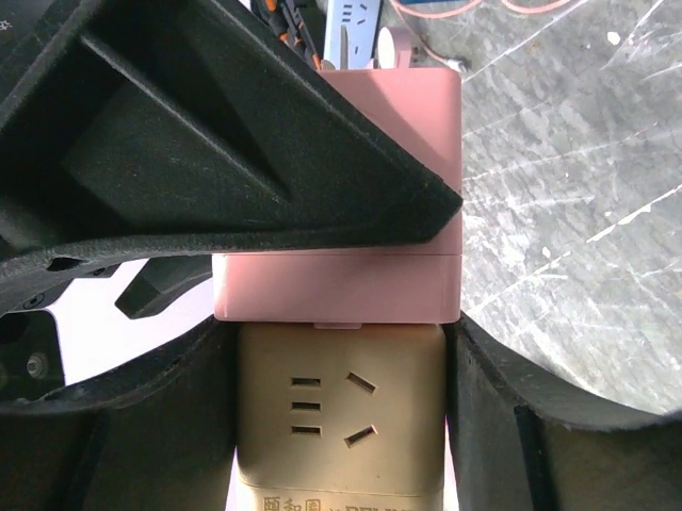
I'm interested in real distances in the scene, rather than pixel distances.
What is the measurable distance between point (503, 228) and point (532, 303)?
6.3 cm

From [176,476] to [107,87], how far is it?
0.080 metres

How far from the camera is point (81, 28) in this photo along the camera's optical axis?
0.291 ft

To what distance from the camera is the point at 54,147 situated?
3.95 inches

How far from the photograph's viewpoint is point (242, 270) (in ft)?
0.365

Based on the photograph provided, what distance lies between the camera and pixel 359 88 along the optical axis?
10.4cm

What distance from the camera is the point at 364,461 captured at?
11.4 cm

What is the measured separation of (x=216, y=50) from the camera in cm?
9.7

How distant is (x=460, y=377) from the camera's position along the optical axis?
0.365ft

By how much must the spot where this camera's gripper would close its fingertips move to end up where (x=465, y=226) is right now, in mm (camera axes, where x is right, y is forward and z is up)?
(107, 252, 44)

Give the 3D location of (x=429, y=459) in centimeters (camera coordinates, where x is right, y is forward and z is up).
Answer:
(2.2, 11.3, -5.1)

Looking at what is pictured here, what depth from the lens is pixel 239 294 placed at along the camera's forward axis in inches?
4.40

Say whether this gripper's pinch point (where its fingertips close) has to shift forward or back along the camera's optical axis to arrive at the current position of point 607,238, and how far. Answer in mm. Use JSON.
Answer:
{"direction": "forward", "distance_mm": 121}

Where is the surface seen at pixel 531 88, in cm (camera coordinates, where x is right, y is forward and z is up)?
(12.4, 29.2, 10.9)

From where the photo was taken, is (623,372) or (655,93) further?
(623,372)

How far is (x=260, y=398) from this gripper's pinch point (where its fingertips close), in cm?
4.3

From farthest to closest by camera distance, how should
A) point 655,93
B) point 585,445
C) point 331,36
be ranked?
point 331,36 → point 655,93 → point 585,445

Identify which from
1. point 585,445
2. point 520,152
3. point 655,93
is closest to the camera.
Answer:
point 585,445

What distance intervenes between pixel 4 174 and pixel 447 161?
0.092m

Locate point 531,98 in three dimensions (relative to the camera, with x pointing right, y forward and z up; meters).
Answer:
(0.125, 0.294, 0.103)

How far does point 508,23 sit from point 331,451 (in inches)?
11.50

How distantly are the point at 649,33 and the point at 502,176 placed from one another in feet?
0.448

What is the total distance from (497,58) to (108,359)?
612 millimetres

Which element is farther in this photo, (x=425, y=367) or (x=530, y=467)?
(x=425, y=367)

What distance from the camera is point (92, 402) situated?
0.229 feet

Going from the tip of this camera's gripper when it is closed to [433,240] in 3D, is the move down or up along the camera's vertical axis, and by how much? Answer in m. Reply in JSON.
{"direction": "up", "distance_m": 0.022}
